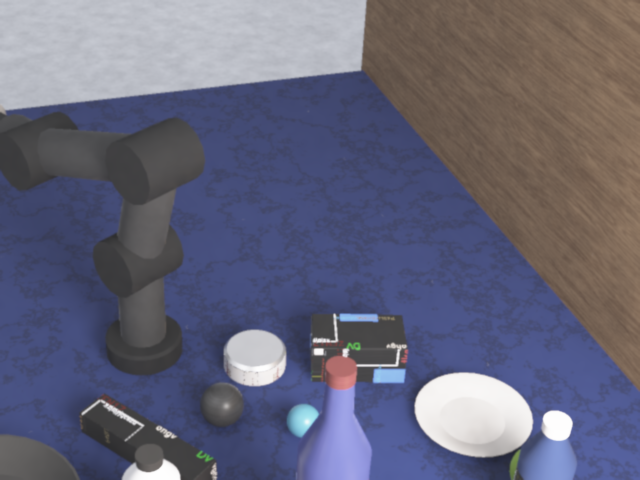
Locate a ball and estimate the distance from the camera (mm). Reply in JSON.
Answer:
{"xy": [221, 404], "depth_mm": 1273}

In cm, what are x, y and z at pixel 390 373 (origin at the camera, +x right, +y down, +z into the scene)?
(9.7, 18.3, 138.1)

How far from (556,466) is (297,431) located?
0.34 meters

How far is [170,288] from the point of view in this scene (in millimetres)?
1540

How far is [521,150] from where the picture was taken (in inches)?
63.24

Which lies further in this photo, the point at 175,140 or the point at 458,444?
the point at 458,444

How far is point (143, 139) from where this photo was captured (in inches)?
45.96

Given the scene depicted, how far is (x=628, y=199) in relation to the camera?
135.6 centimetres

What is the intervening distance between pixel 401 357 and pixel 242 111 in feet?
2.69

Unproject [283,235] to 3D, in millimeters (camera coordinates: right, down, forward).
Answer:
(-61, -7, 1670)

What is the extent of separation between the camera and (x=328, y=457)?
996 millimetres

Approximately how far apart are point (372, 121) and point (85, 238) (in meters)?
0.66

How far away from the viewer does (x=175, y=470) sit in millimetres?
1114

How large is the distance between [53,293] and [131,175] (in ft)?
1.37

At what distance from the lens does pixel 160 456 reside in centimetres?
108.3

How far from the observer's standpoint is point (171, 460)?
3.959 ft

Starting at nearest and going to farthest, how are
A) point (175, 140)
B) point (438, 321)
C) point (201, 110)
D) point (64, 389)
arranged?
1. point (175, 140)
2. point (64, 389)
3. point (438, 321)
4. point (201, 110)

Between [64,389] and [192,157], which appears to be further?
[64,389]

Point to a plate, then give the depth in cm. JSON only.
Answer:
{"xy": [473, 414], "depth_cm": 134.3}
